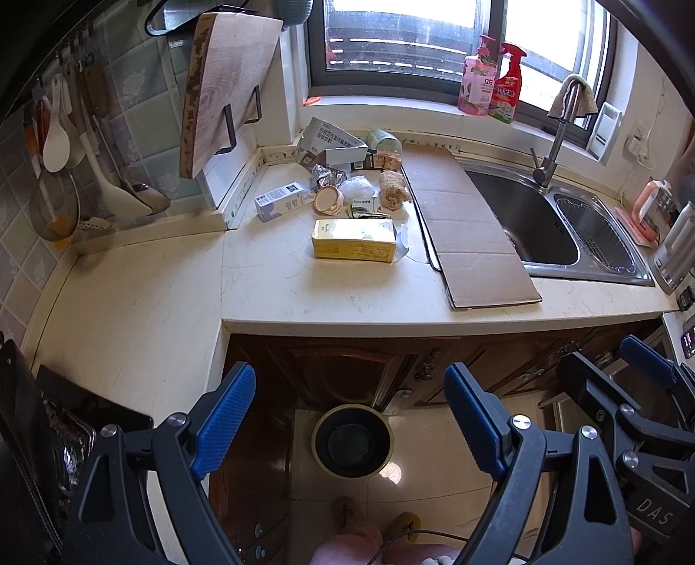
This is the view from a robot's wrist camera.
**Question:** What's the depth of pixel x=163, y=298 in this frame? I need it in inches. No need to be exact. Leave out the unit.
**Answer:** 14

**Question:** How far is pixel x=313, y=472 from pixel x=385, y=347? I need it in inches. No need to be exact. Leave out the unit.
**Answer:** 29

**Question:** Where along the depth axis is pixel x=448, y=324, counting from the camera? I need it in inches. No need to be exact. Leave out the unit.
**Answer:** 13

